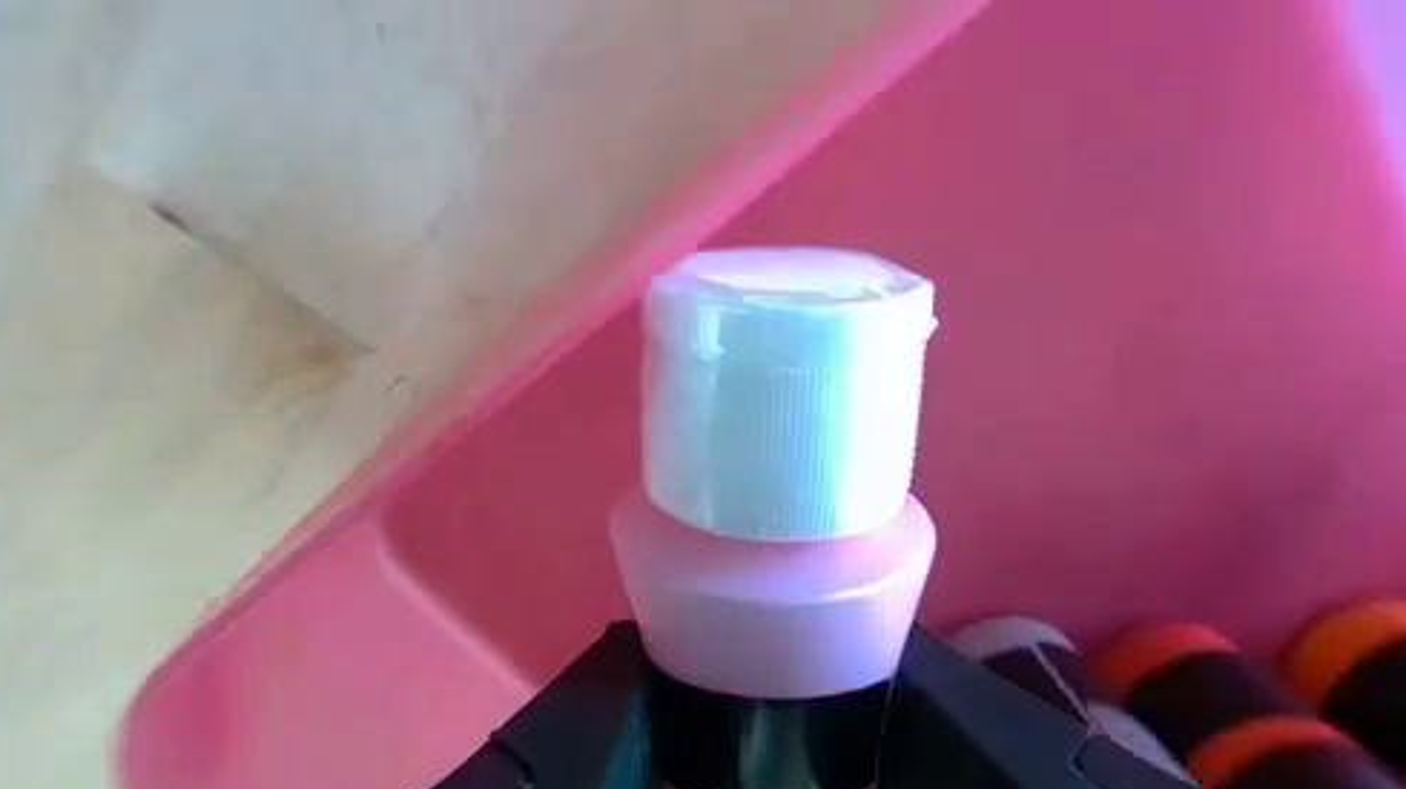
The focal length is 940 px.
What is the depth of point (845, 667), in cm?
8.6
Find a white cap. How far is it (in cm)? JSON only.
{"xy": [790, 328], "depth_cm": 7.8}
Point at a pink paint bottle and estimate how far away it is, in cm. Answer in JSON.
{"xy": [770, 529], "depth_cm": 8.5}
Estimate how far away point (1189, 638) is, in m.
0.173
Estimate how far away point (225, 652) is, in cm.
15.3
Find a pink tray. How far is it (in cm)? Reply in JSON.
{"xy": [1209, 440], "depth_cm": 16.3}
